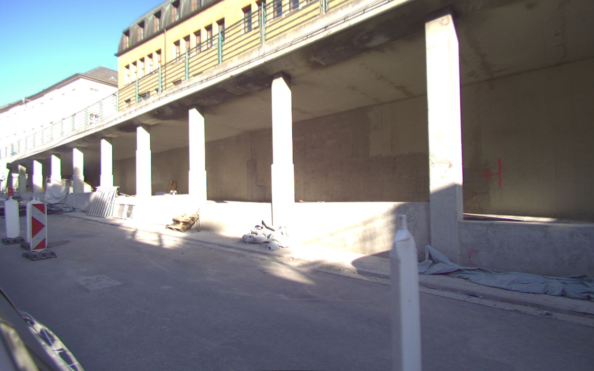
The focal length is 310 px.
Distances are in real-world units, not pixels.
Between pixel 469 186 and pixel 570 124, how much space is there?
282 cm

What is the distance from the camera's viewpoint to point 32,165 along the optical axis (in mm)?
27770

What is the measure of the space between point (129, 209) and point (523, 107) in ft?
49.9

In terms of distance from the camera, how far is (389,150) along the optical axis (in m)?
11.2

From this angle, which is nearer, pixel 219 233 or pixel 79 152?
pixel 219 233

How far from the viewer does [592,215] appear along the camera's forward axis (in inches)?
304

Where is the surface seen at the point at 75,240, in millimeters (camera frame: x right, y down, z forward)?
(-6455, 1611, 9161)

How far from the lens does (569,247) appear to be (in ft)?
14.6

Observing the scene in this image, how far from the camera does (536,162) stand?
27.8 feet

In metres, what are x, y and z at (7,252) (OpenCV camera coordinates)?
(-6.83, 1.59, 7.40)

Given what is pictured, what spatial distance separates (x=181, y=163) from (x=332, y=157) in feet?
37.9

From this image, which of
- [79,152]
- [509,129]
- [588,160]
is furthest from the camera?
[79,152]

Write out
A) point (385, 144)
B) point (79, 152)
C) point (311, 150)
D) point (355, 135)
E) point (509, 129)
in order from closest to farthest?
point (509, 129)
point (385, 144)
point (355, 135)
point (311, 150)
point (79, 152)

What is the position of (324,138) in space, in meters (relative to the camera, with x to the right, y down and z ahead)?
(1.38, -1.90, 13.04)

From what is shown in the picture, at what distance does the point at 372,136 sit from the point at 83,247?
32.0 ft

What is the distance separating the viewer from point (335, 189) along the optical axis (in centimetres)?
1266

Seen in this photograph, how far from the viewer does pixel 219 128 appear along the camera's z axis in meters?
15.1

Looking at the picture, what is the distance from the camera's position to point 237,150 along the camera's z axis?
16.7 metres

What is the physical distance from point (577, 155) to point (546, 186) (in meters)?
0.99

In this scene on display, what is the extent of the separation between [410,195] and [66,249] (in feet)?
33.7

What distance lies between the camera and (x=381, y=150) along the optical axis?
11.4m

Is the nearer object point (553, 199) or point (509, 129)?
point (553, 199)

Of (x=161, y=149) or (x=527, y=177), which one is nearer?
(x=527, y=177)
